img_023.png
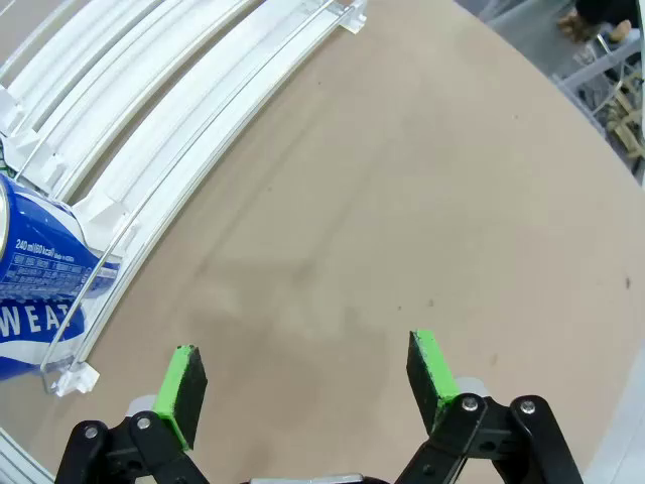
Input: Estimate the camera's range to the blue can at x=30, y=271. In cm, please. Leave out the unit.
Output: 12
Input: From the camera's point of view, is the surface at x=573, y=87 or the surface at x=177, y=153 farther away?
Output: surface at x=573, y=87
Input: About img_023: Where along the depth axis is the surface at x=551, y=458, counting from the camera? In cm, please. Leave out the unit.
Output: 7
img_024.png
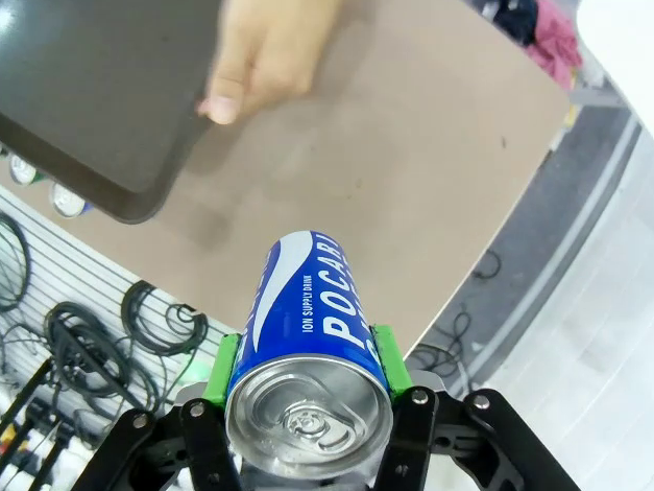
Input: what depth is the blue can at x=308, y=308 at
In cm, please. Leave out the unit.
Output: 12
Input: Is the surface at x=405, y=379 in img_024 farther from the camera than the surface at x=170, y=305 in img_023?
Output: no
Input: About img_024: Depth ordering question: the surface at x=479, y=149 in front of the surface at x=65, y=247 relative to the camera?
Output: yes
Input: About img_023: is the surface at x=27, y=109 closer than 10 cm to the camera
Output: no
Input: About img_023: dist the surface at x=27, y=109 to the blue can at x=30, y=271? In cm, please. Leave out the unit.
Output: 20
